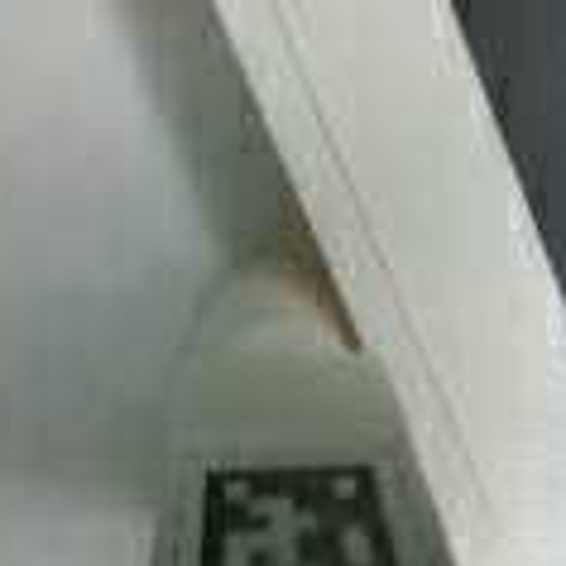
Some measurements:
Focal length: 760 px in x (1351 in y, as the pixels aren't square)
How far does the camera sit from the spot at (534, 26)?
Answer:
0.14 m
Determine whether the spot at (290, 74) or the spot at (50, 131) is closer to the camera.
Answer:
the spot at (290, 74)
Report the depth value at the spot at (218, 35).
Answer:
0.13 m
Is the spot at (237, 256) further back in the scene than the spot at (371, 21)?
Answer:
yep
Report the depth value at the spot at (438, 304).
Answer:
0.12 m
